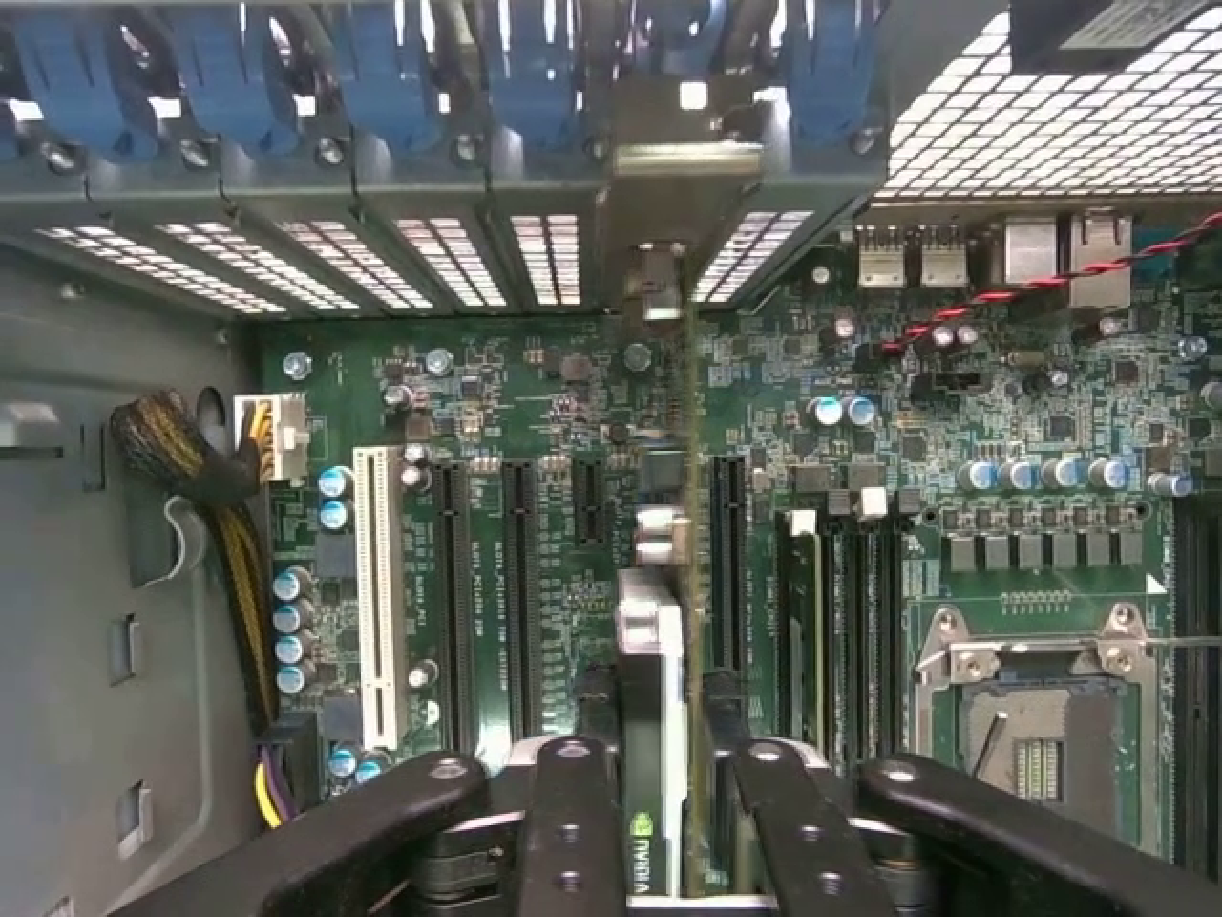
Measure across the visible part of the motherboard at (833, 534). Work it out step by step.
Actual size ≈ 27.7 cm
Edges: (272, 504), (1179, 554)
Apparent size = √((1179 - 272)² + (554 - 504)²) = 908 px
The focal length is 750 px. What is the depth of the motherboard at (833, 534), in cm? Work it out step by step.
Depth = focal length · actual size / apparent size = 750 · 27.7 / 908 = 22.9 cm
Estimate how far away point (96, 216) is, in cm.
12.0
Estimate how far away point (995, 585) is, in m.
0.228
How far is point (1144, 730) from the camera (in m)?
0.230
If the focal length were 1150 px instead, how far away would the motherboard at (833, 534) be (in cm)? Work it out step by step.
Depth = focal length · actual size / apparent size = 1150 · 27.7 / 908 = 35.1 cm
